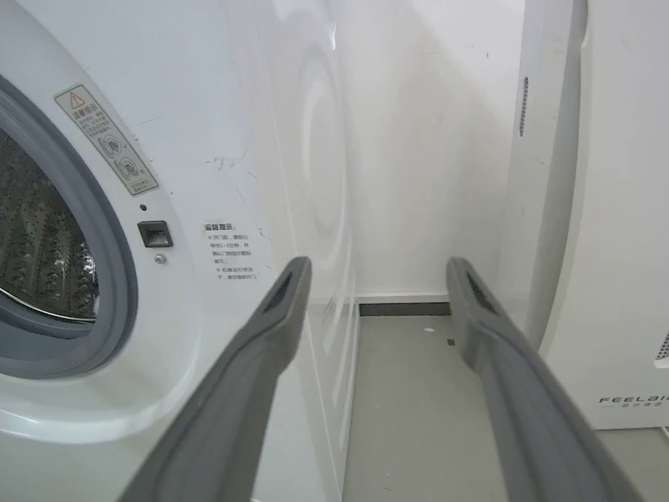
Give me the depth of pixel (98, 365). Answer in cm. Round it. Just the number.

38

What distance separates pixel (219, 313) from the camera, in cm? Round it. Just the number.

29

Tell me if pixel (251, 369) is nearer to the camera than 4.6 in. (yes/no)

Yes.

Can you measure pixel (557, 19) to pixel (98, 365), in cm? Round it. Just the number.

61

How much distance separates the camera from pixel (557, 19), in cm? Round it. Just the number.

34

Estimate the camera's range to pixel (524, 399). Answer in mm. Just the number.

64

